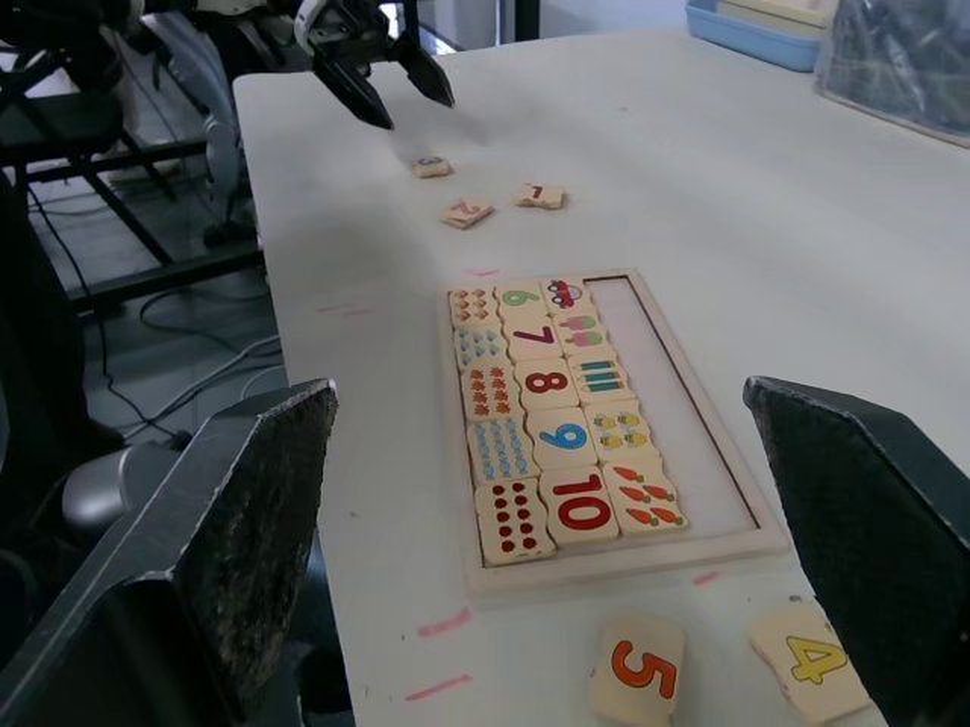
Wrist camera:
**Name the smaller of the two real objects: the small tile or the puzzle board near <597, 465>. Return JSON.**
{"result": "small tile"}

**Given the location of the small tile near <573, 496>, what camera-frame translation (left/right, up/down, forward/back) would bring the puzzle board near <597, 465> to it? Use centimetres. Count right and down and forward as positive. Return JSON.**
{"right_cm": -1.3, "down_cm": 1.1, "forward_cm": -1.2}

